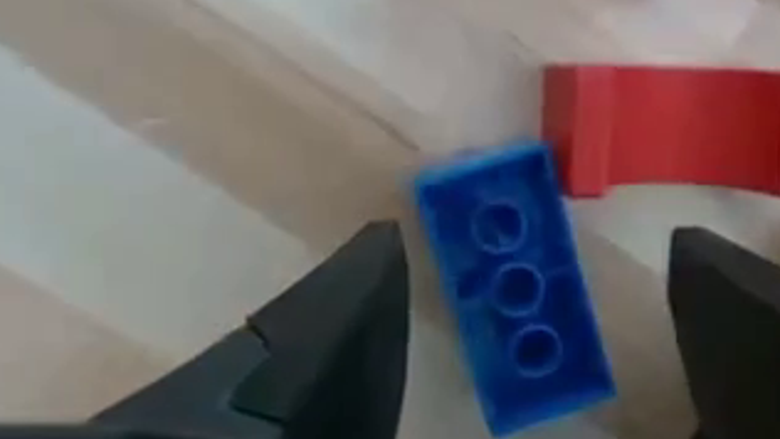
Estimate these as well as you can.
> How about the blue block at pixel column 517, row 319, does it exceed 0.7 in across? Yes or no?
yes
> The blue block at pixel column 517, row 319: how long?
2.7 in
> how far apart the blue block at pixel column 517, row 319 and the red block at pixel column 682, row 134
2.3 in
